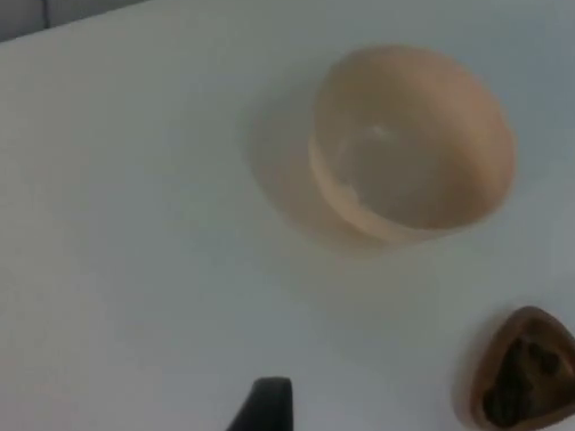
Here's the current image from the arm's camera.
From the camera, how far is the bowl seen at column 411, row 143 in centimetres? 52.5
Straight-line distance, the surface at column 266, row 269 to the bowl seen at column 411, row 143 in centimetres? 15.3
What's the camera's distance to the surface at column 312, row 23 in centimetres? 56.9
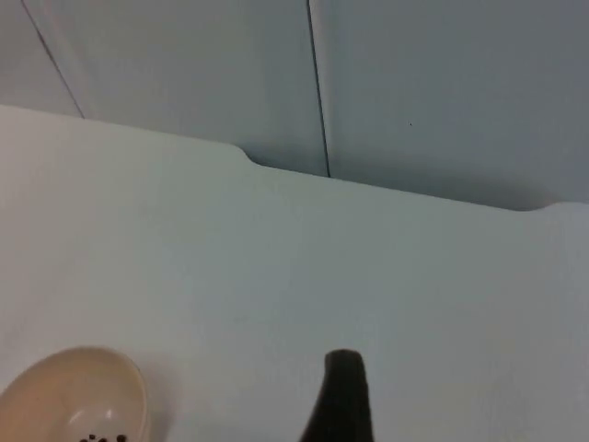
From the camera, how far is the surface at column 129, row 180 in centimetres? 78.2
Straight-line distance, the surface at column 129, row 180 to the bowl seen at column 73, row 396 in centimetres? 33.3
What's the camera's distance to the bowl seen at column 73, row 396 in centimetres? 54.6
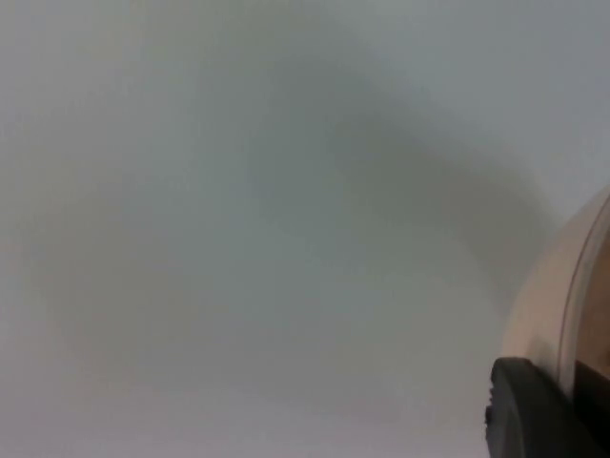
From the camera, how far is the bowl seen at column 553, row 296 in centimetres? 11.6
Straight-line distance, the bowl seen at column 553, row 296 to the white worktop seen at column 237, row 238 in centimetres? 16.1
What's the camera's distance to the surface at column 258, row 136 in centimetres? 26.3
